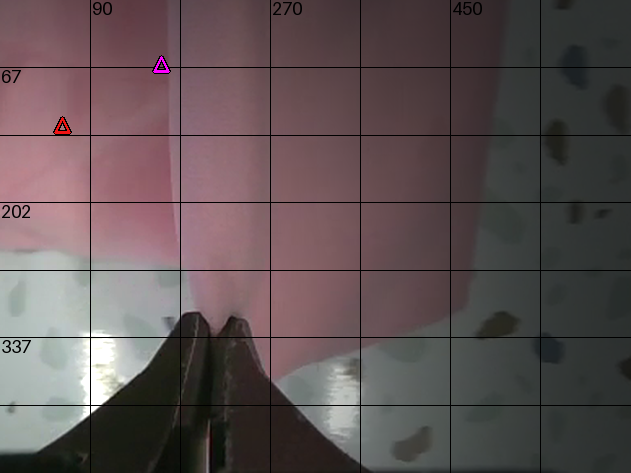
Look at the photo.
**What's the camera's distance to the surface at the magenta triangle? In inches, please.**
9.3 inches

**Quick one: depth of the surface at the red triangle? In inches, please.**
9.0 inches

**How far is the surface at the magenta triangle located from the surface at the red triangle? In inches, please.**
1.7 inches

